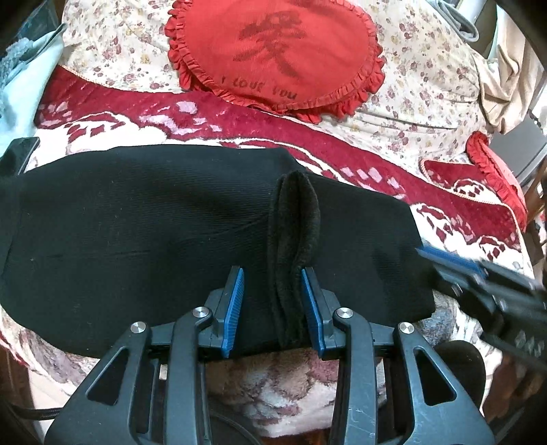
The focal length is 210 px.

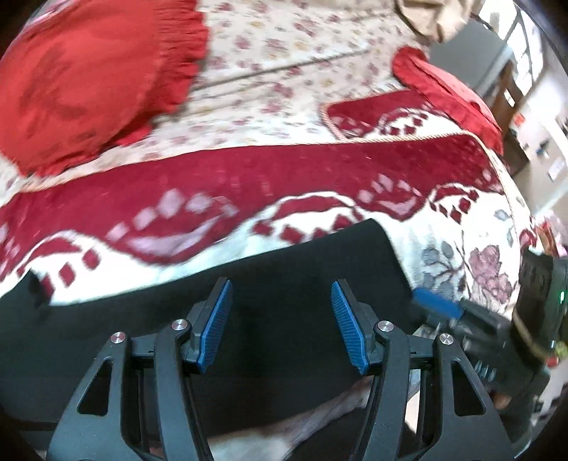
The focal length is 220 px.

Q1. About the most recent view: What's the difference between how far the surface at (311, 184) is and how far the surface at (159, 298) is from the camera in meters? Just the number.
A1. 0.105

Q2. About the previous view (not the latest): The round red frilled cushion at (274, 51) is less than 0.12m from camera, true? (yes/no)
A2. No

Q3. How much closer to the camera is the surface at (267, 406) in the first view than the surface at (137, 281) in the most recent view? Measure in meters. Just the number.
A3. 0.027

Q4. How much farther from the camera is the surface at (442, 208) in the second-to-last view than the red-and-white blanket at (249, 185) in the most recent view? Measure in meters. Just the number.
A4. 0.085

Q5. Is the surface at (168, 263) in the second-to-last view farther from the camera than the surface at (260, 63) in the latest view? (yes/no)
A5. No

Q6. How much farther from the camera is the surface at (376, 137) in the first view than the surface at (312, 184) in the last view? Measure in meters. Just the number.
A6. 0.219

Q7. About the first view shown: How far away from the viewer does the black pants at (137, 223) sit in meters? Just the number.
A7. 0.116

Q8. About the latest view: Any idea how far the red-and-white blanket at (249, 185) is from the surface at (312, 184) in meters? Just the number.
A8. 0.070

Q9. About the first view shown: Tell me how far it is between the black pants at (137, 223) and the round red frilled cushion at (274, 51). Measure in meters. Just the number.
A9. 0.322

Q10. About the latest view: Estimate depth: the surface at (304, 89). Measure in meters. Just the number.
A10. 0.375

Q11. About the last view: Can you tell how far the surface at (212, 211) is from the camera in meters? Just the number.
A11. 0.183

